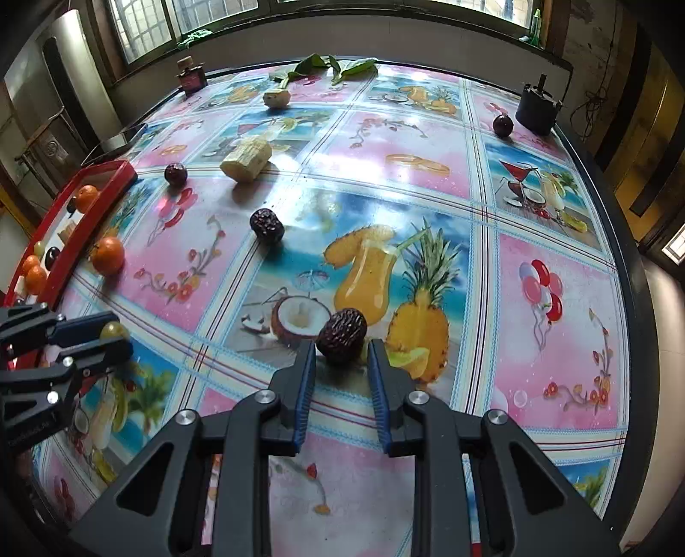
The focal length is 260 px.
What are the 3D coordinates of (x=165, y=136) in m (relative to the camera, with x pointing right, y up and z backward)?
(-0.259, 0.217, -0.284)

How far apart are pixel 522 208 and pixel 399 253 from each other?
12.0 cm

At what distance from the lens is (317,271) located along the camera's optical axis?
15.1 cm

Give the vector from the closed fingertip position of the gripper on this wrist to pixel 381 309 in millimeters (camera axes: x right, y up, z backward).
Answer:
(21, 22, -8)

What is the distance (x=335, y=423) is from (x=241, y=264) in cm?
10.8

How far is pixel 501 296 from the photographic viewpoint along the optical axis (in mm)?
135

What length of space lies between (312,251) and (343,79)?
328 mm

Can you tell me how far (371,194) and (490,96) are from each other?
1.082 feet

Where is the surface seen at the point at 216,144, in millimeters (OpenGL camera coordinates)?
(-134, 151, -237)

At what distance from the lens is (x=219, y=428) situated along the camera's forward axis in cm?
6.5

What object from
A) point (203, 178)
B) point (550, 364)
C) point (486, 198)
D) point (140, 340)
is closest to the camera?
point (550, 364)

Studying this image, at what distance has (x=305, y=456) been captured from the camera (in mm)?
104

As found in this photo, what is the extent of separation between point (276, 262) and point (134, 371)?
121 mm

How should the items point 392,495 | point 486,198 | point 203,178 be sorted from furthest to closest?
1. point 203,178
2. point 486,198
3. point 392,495

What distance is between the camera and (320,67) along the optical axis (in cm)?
33.6

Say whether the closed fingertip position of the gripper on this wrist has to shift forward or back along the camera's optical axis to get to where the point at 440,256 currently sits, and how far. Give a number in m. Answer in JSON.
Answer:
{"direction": "forward", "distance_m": 0.022}

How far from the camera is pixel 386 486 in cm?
9.4

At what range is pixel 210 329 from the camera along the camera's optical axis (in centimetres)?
13.7

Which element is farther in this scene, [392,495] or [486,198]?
[486,198]

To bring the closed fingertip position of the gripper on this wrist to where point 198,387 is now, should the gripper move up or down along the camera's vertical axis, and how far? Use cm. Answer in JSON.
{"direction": "down", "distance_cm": 2.0}

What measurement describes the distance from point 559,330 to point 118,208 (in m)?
0.409

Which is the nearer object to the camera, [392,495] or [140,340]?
[392,495]

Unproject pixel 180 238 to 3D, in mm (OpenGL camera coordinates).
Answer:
(-121, 33, -172)

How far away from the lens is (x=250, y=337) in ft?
0.440

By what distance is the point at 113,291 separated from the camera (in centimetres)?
15.5

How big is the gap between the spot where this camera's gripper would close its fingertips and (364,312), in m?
0.025

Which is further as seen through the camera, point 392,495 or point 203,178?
point 203,178
